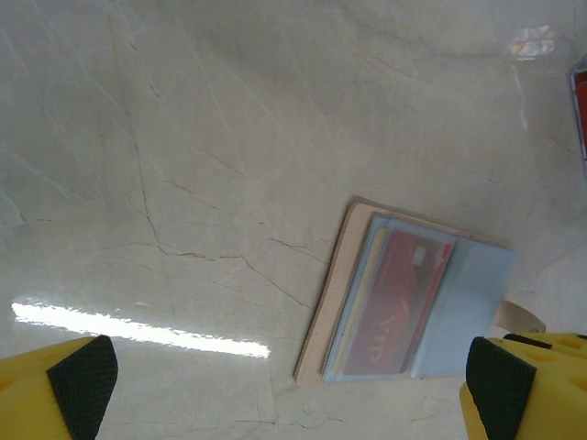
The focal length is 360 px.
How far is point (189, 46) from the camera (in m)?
0.131
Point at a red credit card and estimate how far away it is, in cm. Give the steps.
Pixel: (398, 302)
Edge pixels: (372, 373), (421, 237)
Apparent size = sqrt((421 - 372)^2 + (373 - 237)^2) = 145 px
Actual size ≈ 8.4 cm
Distance from the camera = focal length * actual size / apparent size = 360 * 8.4 / 145 = 20.9 cm
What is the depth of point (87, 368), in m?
0.081
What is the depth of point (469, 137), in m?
0.211
